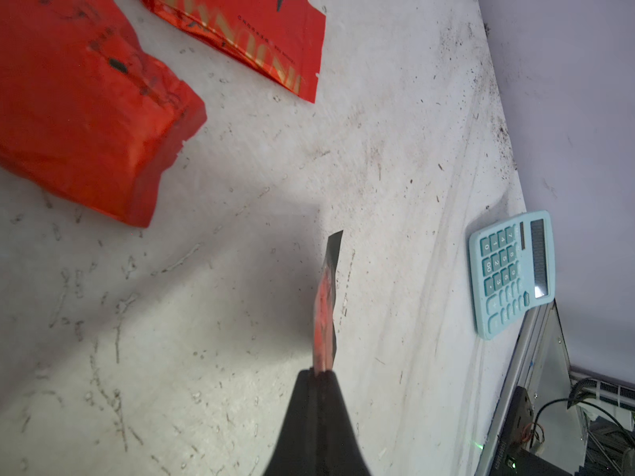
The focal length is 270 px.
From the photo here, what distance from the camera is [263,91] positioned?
0.484 feet

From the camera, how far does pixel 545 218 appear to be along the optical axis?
0.35m

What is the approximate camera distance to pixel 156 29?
0.12m

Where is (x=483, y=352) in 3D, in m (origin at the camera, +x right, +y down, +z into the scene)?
(0.203, 0.131, 0.327)

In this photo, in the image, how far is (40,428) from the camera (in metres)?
0.10

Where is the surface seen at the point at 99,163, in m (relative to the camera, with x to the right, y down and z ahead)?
(-0.072, -0.023, 0.089)

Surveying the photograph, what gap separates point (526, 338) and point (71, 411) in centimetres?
54.7

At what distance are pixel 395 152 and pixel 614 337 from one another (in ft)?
2.01

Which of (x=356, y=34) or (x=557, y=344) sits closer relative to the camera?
(x=356, y=34)

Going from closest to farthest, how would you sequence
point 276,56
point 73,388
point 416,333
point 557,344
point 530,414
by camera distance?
1. point 73,388
2. point 276,56
3. point 416,333
4. point 530,414
5. point 557,344

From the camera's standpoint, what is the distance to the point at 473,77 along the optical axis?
30.6 cm

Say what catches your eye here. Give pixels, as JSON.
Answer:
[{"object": "black sachet", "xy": [327, 297]}]

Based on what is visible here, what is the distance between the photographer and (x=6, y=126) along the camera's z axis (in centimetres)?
7.5

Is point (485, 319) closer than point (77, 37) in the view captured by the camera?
No

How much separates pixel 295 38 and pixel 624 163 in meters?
0.45

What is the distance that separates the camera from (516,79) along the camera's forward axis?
35.4 cm

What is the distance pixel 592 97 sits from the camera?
319 millimetres

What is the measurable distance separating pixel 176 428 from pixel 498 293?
335 mm
